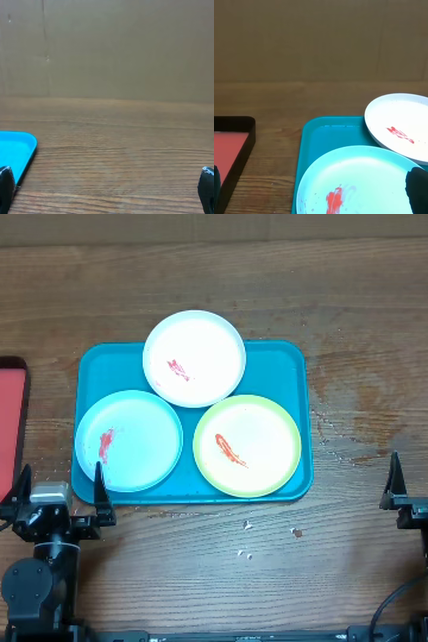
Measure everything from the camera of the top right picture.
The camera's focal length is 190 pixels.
gripper advance needed to reach the light blue plate at (361, 182): 0.133 m
range to the white plate at (419, 127) from gripper tips: 0.349 m
horizontal and vertical fingertip correction for the light blue plate at (361, 182): right: 0.070 m, then down: 0.148 m
